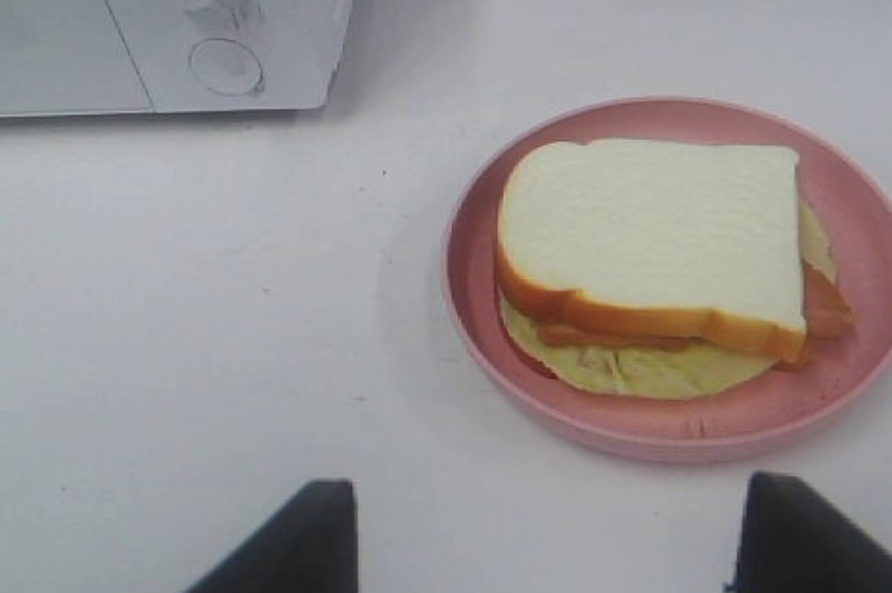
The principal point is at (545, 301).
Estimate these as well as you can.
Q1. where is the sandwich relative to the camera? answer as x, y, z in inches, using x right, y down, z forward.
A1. (1.8, -0.4, 15.5)

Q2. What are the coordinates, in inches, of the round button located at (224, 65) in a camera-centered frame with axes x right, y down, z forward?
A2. (-6.5, -4.8, 19.6)

